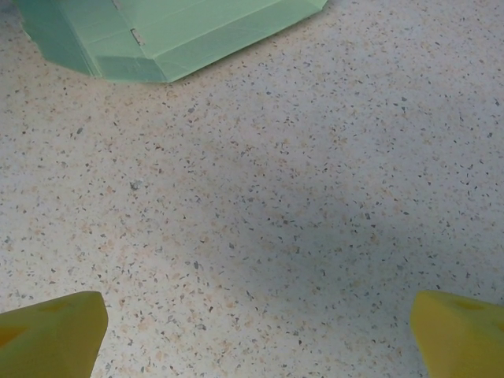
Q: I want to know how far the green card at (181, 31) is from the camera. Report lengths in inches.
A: 10.4
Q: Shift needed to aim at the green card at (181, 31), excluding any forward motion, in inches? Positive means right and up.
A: (-2.5, 3.1)
